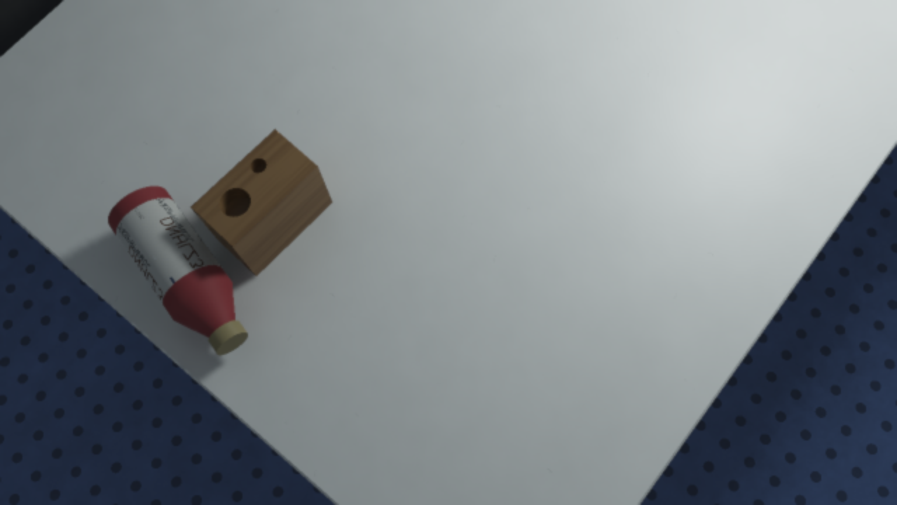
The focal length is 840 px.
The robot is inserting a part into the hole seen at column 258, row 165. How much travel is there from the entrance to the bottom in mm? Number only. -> 12
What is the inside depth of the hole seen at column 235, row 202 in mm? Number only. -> 19
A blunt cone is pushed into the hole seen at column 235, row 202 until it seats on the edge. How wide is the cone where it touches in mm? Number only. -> 26
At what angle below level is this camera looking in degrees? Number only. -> 70
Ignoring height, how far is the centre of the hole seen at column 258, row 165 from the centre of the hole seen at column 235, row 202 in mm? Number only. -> 37
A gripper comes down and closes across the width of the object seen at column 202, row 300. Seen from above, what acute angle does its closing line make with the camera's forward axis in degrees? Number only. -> 52
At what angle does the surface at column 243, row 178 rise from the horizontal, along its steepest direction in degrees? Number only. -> 0
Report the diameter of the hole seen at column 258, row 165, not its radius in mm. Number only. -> 14
